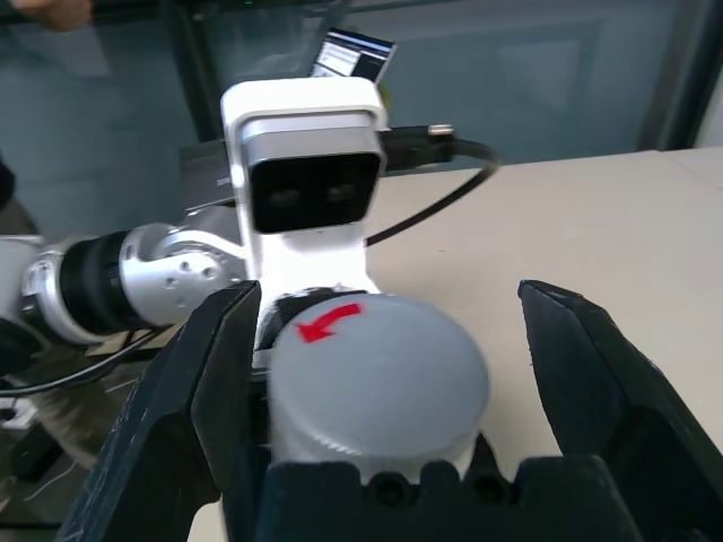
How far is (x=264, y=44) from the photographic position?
2.732 ft

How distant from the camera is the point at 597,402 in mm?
85

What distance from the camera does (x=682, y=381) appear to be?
1.056 ft

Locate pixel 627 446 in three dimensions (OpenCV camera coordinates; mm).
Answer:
(48, 31, 79)

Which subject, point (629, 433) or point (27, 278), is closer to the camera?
point (629, 433)

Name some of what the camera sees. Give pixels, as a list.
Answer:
- ribbed grey cap (377, 377)

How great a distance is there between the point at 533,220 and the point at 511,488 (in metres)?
0.517

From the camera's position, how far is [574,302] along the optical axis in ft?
0.338

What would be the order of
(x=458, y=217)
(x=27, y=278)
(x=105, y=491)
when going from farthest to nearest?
(x=458, y=217) > (x=27, y=278) > (x=105, y=491)

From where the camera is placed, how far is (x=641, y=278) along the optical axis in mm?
423

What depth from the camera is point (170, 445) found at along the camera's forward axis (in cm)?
7.3

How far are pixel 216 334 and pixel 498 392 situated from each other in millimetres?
284

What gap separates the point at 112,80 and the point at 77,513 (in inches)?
38.87

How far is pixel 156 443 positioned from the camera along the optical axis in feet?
0.230

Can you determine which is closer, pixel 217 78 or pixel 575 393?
pixel 575 393

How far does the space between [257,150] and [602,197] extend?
56.0 centimetres

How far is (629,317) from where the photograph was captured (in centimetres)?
38.2

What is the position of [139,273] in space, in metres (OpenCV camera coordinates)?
(-0.111, 0.002, 0.228)
